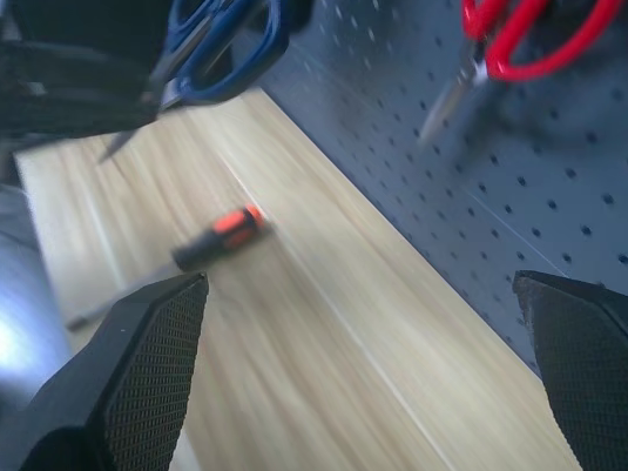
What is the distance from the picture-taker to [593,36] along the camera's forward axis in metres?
0.191

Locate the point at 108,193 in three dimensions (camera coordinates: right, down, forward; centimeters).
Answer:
(-21.0, -4.3, 47.1)

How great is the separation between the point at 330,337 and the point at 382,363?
0.044 metres

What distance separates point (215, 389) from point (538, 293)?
0.286 metres

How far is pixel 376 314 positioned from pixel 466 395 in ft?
0.299

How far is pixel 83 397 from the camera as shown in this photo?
6.0 centimetres

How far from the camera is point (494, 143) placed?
0.295m

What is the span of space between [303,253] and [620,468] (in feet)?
1.170

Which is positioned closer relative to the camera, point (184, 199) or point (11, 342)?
point (184, 199)

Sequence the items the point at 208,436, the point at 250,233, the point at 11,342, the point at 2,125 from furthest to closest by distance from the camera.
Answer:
the point at 11,342, the point at 250,233, the point at 208,436, the point at 2,125

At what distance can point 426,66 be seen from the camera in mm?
323

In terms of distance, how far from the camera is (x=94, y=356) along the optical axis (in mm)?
67

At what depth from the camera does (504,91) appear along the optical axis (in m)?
0.271

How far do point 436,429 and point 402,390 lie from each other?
3.5 cm

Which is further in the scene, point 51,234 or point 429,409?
point 51,234

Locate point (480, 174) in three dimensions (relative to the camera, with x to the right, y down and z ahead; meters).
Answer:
(0.114, -0.042, 0.317)

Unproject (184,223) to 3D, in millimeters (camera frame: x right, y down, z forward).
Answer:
(-124, -11, 443)

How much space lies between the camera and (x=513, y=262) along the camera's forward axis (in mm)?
322

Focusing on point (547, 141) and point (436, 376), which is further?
point (436, 376)

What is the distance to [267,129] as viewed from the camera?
54.7 centimetres

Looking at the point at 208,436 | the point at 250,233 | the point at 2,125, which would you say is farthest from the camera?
the point at 250,233

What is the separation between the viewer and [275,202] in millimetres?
463

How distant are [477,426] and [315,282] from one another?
0.167 metres
